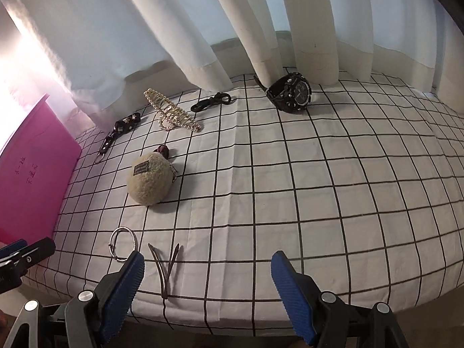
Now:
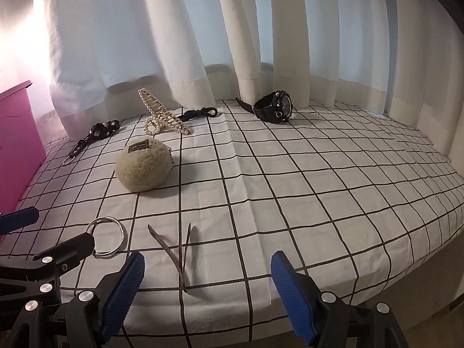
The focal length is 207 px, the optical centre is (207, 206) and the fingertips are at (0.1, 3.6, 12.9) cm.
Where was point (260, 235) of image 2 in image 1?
[226, 264]
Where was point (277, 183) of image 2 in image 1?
[264, 204]
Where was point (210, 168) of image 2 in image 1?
[206, 183]
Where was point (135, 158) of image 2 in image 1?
[137, 183]
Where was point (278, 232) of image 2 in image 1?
[244, 263]
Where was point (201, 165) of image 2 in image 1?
[200, 178]
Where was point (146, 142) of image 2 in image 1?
[146, 164]
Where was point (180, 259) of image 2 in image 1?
[168, 273]
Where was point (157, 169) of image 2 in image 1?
[156, 191]
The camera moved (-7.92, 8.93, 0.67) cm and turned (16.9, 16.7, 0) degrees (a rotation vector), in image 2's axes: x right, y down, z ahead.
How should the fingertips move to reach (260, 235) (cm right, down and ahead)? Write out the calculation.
Same point in image 1: (226, 264)
Lens distortion: small
Corrected for the turn = (226, 264) rotated by (-16.9, -16.7, 0) degrees = (163, 340)
Shift in y = 340 - 235 = 105 px
Pixels from centre = 340 - 206 = 134 px
Depth = (focal length × move down - pixels from centre × move ahead) / shift = (207 × 8.93 - 134 × 0.67) / 105 = (1848.51 - 89.78) / 105 = 1758.73 / 105 = 16.7 cm
Right of the camera ≈ 4.4 cm
Down from the camera ≈ 2.5 cm
From the fingertips = (right, down, depth) - fingertips = (4.4, 2.5, 16.7) - (0.1, 3.6, 12.9) = (4.3, -1.1, 3.8) cm
If I closed now, would that point be between the fingertips? no
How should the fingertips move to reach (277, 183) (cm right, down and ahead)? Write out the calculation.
Same point in image 1: (264, 204)
Lens distortion: small
Corrected for the turn = (264, 204) rotated by (-16.9, -16.7, 0) degrees = (203, 266)
Shift in y = 266 - 183 = 83 px
Pixels from centre = 266 - 206 = 60 px
Depth = (focal length × move down - pixels from centre × move ahead) / shift = (207 × 8.93 - 60 × 0.67) / 83 = (1848.51 - 40.2) / 83 = 1808.31 / 83 = 21.8 cm
Right of the camera ≈ 7.7 cm
Down from the camera ≈ -2.5 cm
From the fingertips = (right, down, depth) - fingertips = (7.7, -2.5, 21.8) - (0.1, 3.6, 12.9) = (7.6, -6.1, 8.9) cm
If I closed now, would that point be between the fingertips? no
